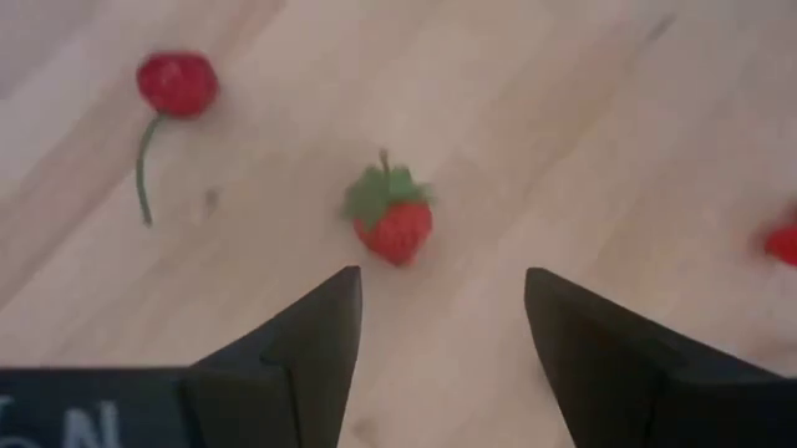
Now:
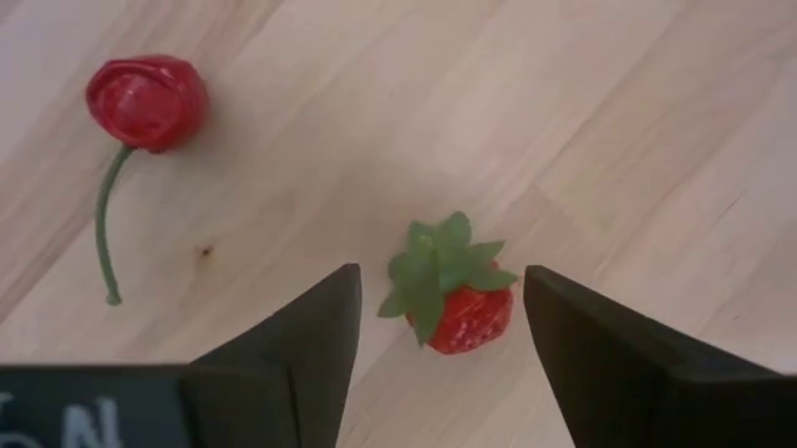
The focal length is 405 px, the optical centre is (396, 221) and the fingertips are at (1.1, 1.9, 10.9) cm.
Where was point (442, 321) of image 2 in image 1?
[378, 223]
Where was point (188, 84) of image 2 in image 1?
[205, 72]
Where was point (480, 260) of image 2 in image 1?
[416, 194]
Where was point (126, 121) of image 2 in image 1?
[163, 93]
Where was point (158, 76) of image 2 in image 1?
[186, 64]
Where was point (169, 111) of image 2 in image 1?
[194, 88]
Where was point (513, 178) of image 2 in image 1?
[441, 143]
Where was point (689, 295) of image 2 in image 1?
[580, 230]
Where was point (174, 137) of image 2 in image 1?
[195, 108]
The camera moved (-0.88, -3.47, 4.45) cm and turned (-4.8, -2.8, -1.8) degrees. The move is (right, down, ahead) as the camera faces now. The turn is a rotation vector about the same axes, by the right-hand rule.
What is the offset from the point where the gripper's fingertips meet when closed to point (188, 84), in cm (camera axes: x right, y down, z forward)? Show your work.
Same point in image 1: (205, 72)
Lens distortion: small
Without the rotation = (205, 72) rotated by (4.8, 2.8, 1.8) degrees = (228, 30)
Parallax in y = 30 − 84 = -54 px
Pixels from centre = 30 − 221 = -191 px
Depth = (focal length × move down − pixels from centre × move ahead) ÷ parallax = (405 × (-3.47) − (-191) × 4.45) ÷ (-54) = (-1405.35 − (-849.95)) ÷ (-54) = -555.4 ÷ (-54) = 10.3 cm
Right of the camera = (x − centre x) × depth ÷ focal length = (188 − 396) × 10.3 ÷ 405 = -5.3 cm
Down from the camera = (y − centre y) × depth ÷ focal length = (84 − 221) × 10.3 ÷ 405 = -3.5 cm
Offset = (right, down, depth) − fingertips = (-5.3, -3.5, 10.3) − (1.1, 1.9, 10.9) = (-6.4, -5.4, -0.6) cm
Would the fingertips close on that exact spot? no
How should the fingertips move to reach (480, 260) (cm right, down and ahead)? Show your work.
Same point in image 1: (416, 194)
Lens distortion: small
Without the rotation = (416, 194) rotated by (4.8, 2.8, 1.8) degrees = (438, 160)
Parallax in y = 160 − 260 = -100 px
Pixels from centre = 160 − 221 = -61 px
Depth = (focal length × move down − pixels from centre × move ahead) ÷ parallax = (405 × (-3.47) − (-61) × 4.45) ÷ (-100) = (-1405.35 − (-271.45)) ÷ (-100) = -1133.9 ÷ (-100) = 11.3 cm
Right of the camera = (x − centre x) × depth ÷ focal length = (480 − 396) × 11.3 ÷ 405 = 2.3 cm
Down from the camera = (y − centre y) × depth ÷ focal length = (260 − 221) × 11.3 ÷ 405 = 1.1 cm
Offset = (right, down, depth) − fingertips = (2.3, 1.1, 11.3) − (1.1, 1.9, 10.9) = (1.2, -0.8, 0.4) cm
Would the fingertips close on that exact spot? maybe
